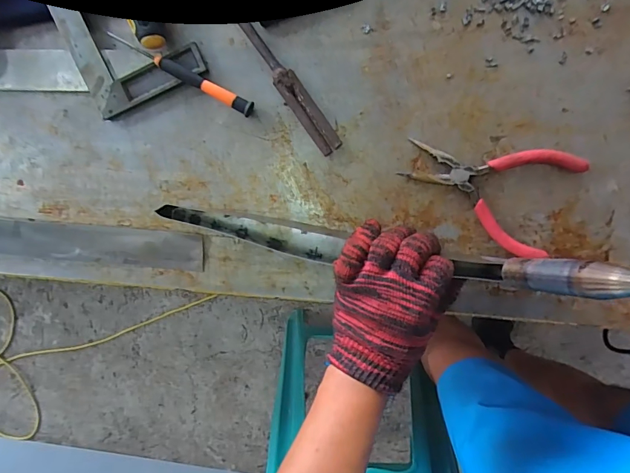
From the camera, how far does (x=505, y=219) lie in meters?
0.377

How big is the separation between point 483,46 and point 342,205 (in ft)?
0.609

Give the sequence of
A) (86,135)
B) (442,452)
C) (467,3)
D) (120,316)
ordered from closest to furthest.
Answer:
1. (467,3)
2. (86,135)
3. (442,452)
4. (120,316)

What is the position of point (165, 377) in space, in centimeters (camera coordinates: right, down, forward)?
(-44.7, 42.3, 124.6)

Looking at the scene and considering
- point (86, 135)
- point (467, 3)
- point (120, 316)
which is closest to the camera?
point (467, 3)

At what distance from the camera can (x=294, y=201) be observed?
1.299 feet

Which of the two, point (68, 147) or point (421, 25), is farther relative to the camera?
point (68, 147)

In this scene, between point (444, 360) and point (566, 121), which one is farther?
point (444, 360)

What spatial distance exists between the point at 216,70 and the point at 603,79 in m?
0.342

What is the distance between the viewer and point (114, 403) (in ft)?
4.149

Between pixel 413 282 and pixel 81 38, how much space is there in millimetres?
375

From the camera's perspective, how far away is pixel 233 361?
1.209 metres

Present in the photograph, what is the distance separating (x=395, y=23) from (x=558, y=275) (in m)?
0.252

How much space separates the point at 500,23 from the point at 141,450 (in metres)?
1.431

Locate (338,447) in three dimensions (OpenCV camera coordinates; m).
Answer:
(0.018, 0.165, 0.323)

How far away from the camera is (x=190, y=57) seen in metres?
0.380

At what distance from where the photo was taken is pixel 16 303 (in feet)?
4.215

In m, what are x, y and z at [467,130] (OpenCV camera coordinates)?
(0.137, -0.095, 0.373)

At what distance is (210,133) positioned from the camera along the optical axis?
39.6 cm

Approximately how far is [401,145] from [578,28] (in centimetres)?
17.7

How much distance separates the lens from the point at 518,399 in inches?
19.77

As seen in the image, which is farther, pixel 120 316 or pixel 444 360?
pixel 120 316

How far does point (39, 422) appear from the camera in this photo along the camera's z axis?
131.2 centimetres
